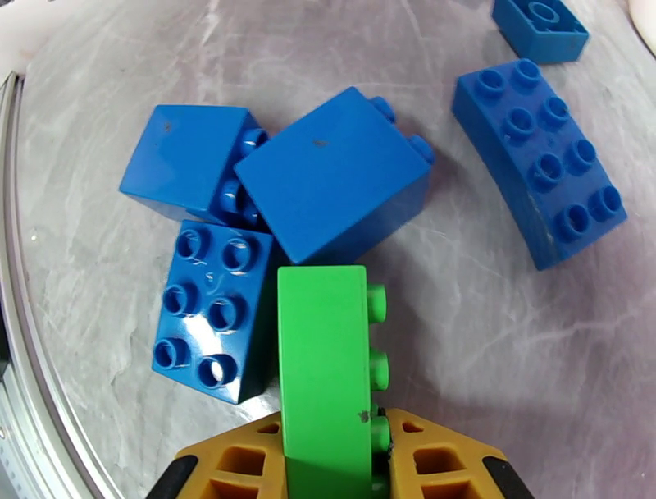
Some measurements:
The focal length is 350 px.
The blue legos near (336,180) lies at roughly eight centimetres from the camera.
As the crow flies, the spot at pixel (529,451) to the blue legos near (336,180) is ten centimetres.
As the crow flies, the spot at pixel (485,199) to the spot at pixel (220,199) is eight centimetres.
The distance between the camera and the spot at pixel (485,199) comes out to ten centimetres.
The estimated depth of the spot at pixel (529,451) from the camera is eight centimetres.
